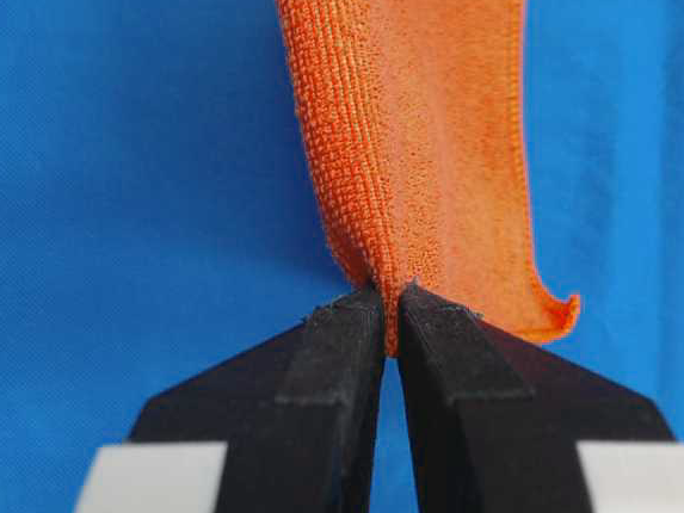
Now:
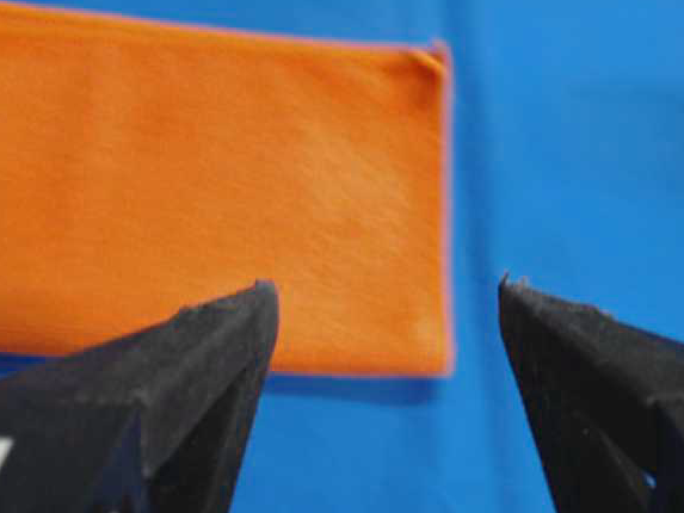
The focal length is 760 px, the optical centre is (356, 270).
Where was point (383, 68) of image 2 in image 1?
out of view
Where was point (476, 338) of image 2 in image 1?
[656, 169]
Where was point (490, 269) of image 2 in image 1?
[680, 92]
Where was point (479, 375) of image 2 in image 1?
[653, 210]
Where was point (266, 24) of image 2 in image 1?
out of view
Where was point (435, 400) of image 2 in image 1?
[602, 232]
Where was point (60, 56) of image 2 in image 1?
out of view
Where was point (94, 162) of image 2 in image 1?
out of view
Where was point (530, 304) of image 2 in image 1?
on the gripper
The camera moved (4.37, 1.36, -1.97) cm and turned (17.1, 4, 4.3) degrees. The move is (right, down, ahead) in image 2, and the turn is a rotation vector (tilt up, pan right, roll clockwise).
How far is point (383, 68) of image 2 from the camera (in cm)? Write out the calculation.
Match in image 1: out of view, so can't triangulate
Depth ≈ 34.3 cm
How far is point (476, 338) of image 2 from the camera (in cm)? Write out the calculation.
Match in image 1: (656, 169)
Lens distortion: small
With the camera's turn undone = (656, 169) rotated by (-17.1, -4, -4.3) degrees = (597, 377)
Shift in x = 597 − 476 = 121 px
Pixels from centre = 597 − 356 = 241 px
Depth = (focal length × move right − pixels from centre × move ahead) / shift = (760 × 4.37 − 241 × (-1.97)) / 121 = (3321.2 − (-474.77)) / 121 = 3795.97 / 121 = 31.4 cm
